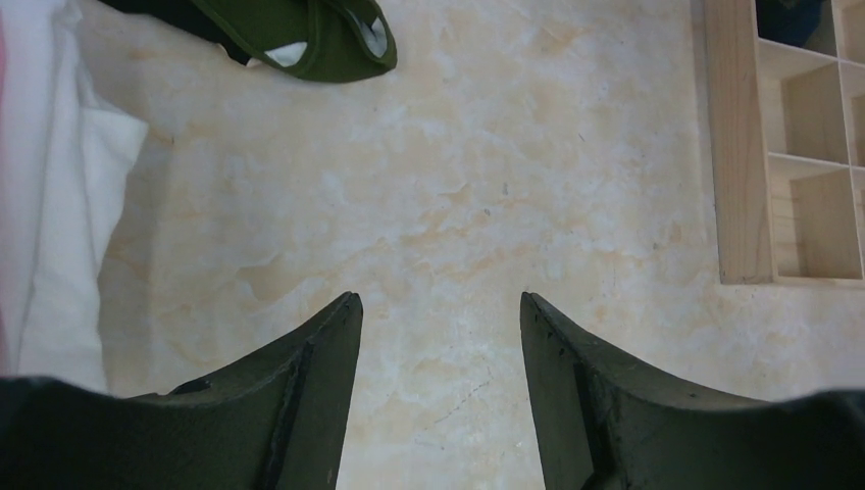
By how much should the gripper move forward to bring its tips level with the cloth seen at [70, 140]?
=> Roughly 2.7 inches.
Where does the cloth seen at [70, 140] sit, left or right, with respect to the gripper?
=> Left, no doubt.
